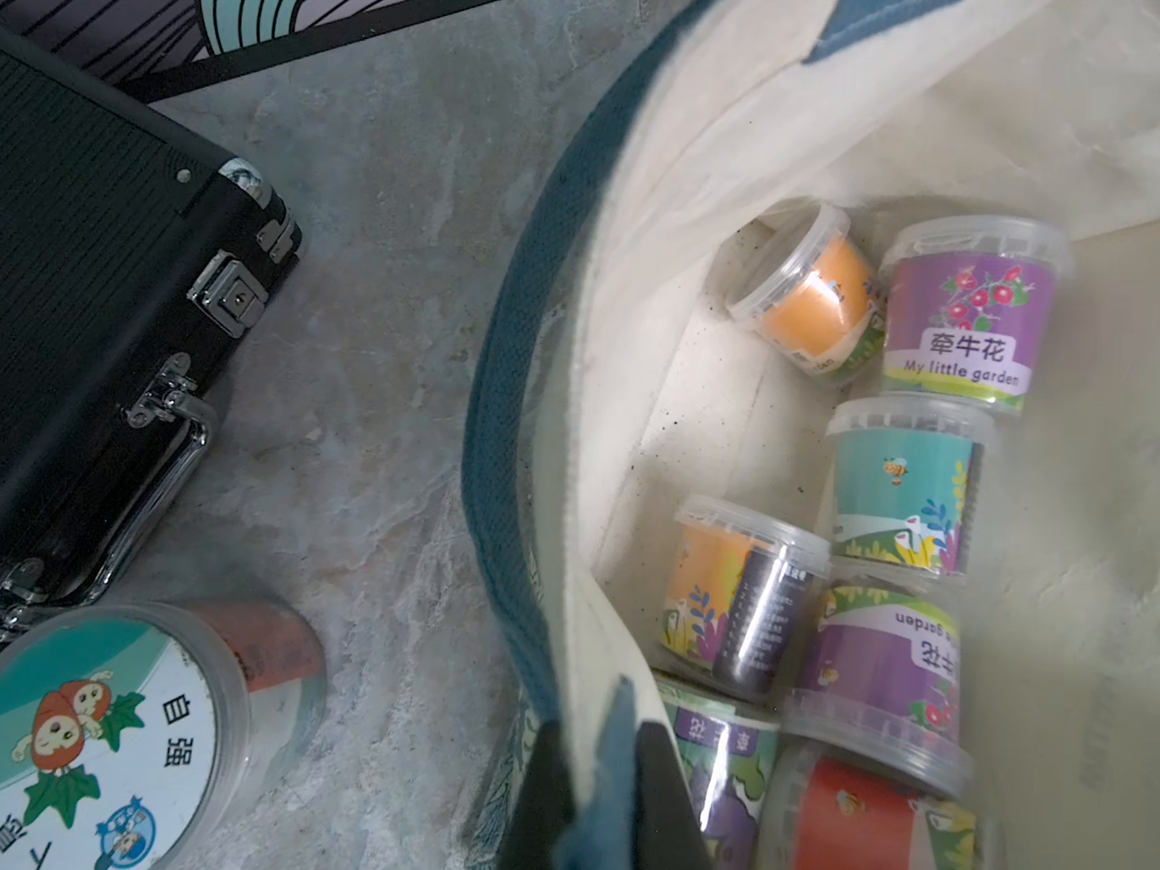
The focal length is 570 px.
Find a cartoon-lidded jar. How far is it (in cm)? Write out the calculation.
Position in the image: (140, 717)
Opposite edges: (37, 627), (204, 838)
Size in the image = √((204 − 37)² + (838 − 627)²) = 269 px
Real size ≈ 8.2 cm
Distance from the camera = focal length × real size ÷ size in the image = 570 × 8.2 ÷ 269 = 17.4 cm
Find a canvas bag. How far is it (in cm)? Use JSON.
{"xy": [1143, 75], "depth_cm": 15.9}
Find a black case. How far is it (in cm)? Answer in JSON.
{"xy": [43, 258], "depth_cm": 23.7}
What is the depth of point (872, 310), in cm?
26.5
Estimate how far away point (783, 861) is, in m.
0.210
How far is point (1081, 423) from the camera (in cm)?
22.8
